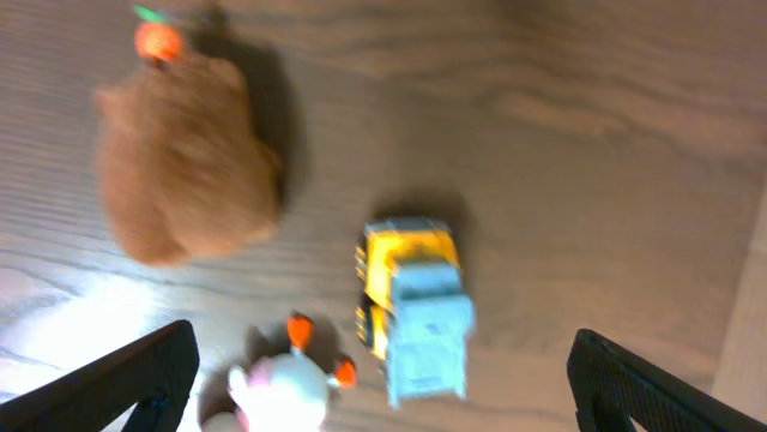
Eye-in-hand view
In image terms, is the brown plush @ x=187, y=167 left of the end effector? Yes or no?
yes
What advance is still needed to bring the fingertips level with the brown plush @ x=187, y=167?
around 10.1 cm
